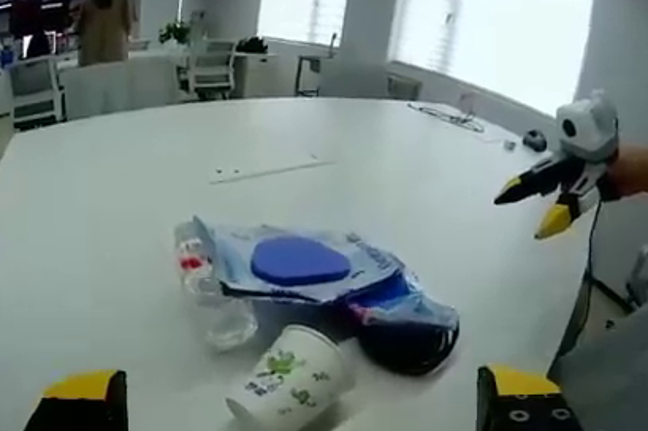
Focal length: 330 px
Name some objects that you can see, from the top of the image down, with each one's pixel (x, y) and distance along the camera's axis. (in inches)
green potted plant: [176, 30], 116.7 in
white office chair: [208, 70], 120.7 in
blue oval object: [289, 260], 13.1 in
blue plastic package: [379, 289], 13.6 in
clear plastic bottle: [225, 322], 11.4 in
black computer mouse: [404, 349], 11.9 in

